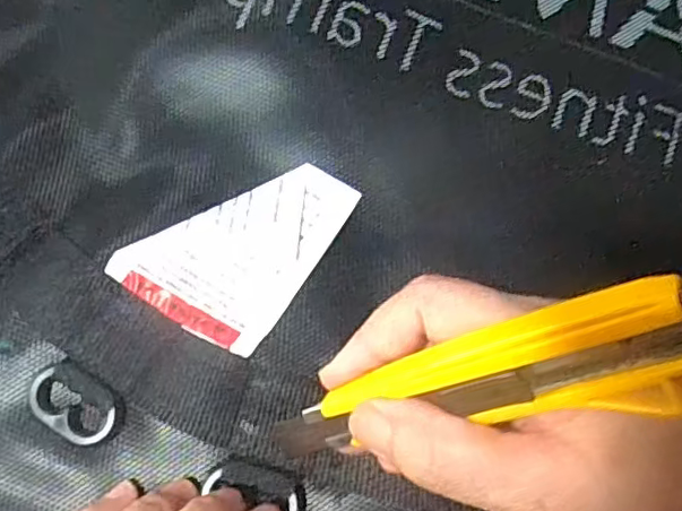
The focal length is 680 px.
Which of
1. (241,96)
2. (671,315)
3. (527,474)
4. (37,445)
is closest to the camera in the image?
(671,315)

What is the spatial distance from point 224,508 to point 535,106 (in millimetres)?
227

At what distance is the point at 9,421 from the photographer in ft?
0.916

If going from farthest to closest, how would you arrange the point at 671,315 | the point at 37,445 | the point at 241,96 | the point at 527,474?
the point at 241,96 > the point at 37,445 > the point at 527,474 > the point at 671,315

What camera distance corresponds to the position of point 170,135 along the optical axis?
0.318 metres

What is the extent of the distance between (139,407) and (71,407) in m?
0.027

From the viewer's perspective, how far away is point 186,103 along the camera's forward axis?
31.9 centimetres

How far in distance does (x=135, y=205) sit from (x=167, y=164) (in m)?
0.024

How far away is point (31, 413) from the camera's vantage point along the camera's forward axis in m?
0.280

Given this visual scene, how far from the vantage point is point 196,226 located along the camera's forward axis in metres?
0.305

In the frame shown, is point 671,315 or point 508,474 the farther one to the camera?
point 508,474

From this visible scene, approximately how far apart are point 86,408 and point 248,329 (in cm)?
7.2

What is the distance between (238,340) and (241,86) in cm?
12.1

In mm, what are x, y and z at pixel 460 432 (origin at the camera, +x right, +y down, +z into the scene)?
(36, 54, 204)

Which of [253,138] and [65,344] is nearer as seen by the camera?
[65,344]

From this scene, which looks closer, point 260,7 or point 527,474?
point 527,474

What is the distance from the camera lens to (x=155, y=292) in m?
0.299

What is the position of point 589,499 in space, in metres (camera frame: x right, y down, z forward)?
(0.073, 0.071, 0.196)

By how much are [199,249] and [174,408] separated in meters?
0.070

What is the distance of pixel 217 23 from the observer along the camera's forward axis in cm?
32.6

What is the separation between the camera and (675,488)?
0.639 ft

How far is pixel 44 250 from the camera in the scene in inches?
11.96

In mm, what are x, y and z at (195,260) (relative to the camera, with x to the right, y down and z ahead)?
(-65, 2, 303)
